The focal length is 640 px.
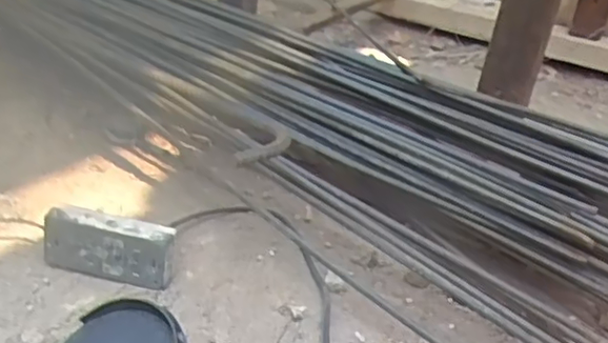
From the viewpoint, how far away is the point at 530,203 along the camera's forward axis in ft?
2.222

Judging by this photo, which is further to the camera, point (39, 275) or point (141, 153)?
point (141, 153)

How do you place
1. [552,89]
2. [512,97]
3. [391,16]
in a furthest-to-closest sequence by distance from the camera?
[391,16]
[552,89]
[512,97]

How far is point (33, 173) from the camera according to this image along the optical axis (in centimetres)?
91.9

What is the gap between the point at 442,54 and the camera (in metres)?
1.502

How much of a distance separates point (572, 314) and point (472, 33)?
3.277ft

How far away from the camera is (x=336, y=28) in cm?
156.7

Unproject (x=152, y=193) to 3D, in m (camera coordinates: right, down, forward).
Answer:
(-0.200, 0.028, 0.845)

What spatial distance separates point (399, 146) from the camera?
757 millimetres

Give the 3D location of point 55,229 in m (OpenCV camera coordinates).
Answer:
(-0.263, 0.062, 0.678)

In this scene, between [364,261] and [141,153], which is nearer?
[364,261]

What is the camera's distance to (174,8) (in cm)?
110.0

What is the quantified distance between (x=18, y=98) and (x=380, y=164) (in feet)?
1.833

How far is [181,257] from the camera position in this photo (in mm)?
732

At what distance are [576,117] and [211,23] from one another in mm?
781

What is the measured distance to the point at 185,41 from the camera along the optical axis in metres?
0.957

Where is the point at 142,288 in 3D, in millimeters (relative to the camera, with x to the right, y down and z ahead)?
(-168, 122, 670)

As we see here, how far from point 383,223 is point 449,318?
122 millimetres

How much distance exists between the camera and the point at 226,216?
81.3 centimetres

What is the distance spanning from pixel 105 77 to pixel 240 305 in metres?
0.477

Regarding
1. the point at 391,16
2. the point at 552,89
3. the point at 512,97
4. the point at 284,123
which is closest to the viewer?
the point at 284,123

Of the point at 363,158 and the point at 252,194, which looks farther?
the point at 252,194

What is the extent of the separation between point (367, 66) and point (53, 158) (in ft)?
1.553
